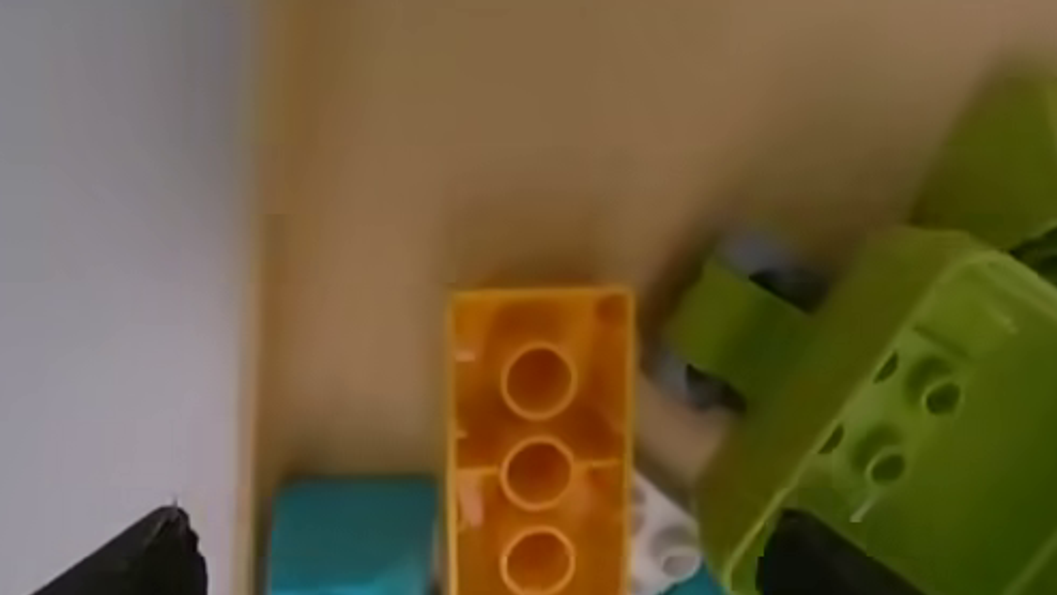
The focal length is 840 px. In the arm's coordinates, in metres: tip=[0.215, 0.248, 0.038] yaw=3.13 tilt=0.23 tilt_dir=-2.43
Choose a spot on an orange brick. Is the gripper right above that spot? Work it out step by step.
Orange brick: at (538, 377)
Where the gripper would land: (415, 331)
Gap right in the image ≈ 0.020 m
Gap up in the image ≈ -0.004 m
Image right, in the arm's axes = (cos(yaw), sin(yaw)) = (cos(3.13), sin(3.13)) = (-1.000, 0.012)
Image up, in the arm's axes = (-sin(yaw), cos(yaw)) = (-0.012, -1.000)
Move = gap right * image right + gap up * image up = 0.020 * (-1.000, 0.012) + (-0.004) * (-0.012, -1.000) = (-0.020, 0.004) m
Goal = tip + move = (0.215, 0.248) + (-0.020, 0.004) = (0.195, 0.252) m
Length of the move = sqrt((-0.020)^2 + 0.004^2) = 0.02040 m
Lined up (within 0.02 m)? 0.02040 >= 0.02, so no
